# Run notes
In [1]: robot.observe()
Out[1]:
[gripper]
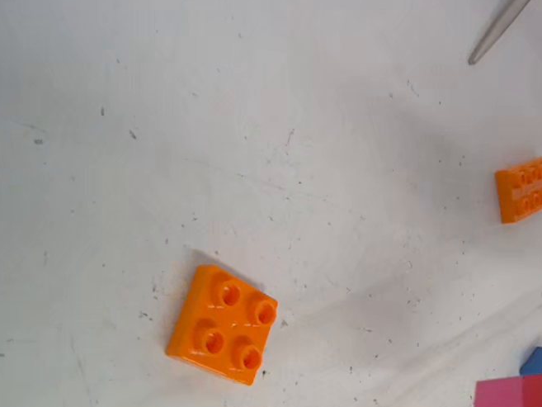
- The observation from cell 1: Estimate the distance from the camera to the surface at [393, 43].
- Somewhere near 28.1 centimetres.
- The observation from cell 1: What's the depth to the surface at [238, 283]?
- About 19.5 centimetres.
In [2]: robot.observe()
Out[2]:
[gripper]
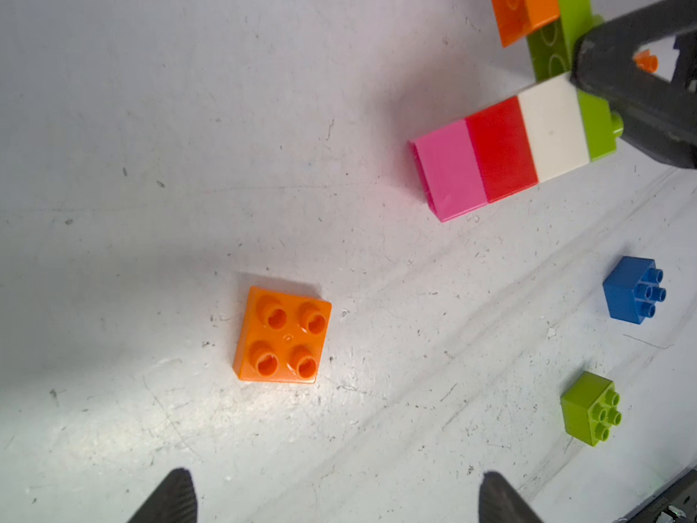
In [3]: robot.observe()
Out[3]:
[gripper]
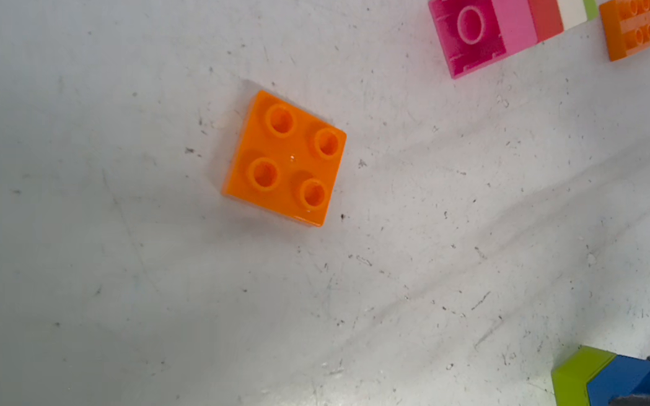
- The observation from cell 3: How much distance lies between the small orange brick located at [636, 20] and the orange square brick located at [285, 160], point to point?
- About 23.6 centimetres apart.
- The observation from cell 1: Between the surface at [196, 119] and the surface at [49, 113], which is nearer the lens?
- The surface at [49, 113] is the nearer one.
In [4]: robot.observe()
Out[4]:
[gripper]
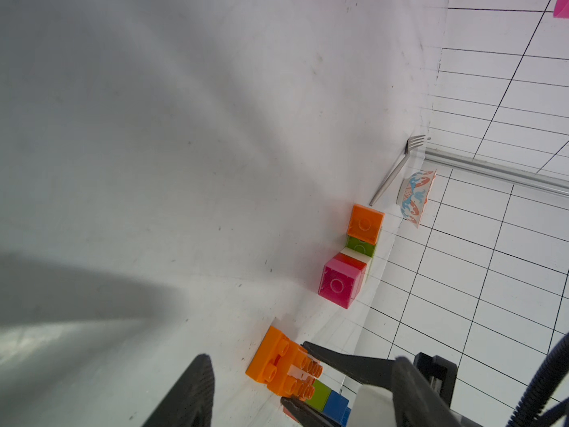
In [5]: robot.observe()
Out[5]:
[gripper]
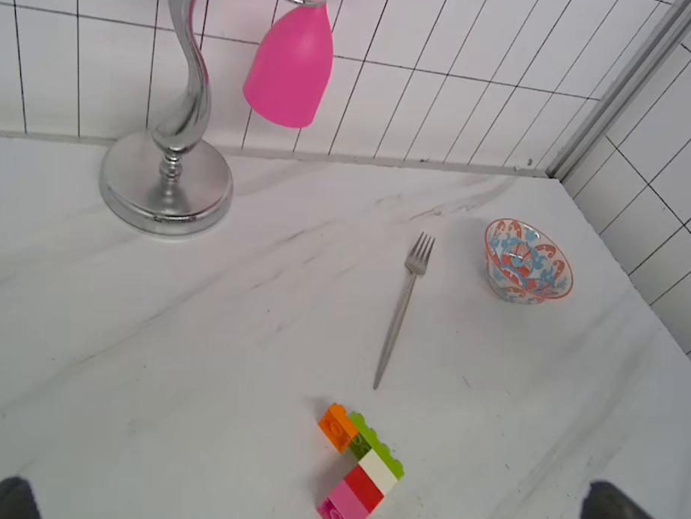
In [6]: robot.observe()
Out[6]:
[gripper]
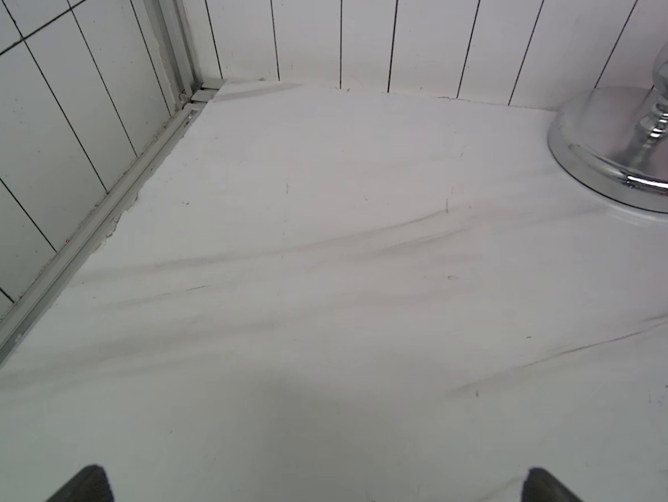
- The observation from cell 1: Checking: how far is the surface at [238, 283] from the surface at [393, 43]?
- About 15.0 centimetres.
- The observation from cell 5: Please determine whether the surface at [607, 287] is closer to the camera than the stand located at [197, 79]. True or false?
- false
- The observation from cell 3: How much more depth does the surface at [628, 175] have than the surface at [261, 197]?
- 11.0 centimetres more distance.
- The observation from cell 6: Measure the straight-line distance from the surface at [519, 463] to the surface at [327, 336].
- Best guess: 11.7 centimetres.
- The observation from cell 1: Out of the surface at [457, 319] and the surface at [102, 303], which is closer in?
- Closer: the surface at [102, 303]
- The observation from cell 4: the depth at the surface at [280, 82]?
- 11.7 centimetres from the camera.
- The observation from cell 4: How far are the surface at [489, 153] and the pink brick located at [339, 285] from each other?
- Best guess: 72.3 centimetres.
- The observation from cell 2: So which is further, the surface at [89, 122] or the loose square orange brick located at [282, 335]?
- The farther one is the loose square orange brick located at [282, 335].
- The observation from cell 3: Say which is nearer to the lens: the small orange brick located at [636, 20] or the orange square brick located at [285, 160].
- Closer: the orange square brick
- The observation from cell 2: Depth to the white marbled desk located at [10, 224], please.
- The depth is 10.7 centimetres.
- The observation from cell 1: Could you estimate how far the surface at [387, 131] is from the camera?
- Approximately 27.4 centimetres.
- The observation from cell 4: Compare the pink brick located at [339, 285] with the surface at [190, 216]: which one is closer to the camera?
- The surface at [190, 216] is nearer.
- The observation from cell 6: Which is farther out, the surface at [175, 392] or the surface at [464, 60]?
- The surface at [464, 60].
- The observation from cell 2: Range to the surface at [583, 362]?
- That's 27.5 centimetres.
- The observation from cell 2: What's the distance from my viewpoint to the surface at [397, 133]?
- Approximately 16.8 centimetres.
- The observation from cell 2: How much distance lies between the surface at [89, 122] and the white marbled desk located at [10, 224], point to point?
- The distance is about 3.4 centimetres.
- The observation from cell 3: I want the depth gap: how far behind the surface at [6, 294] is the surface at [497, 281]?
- That's about 7.3 centimetres.
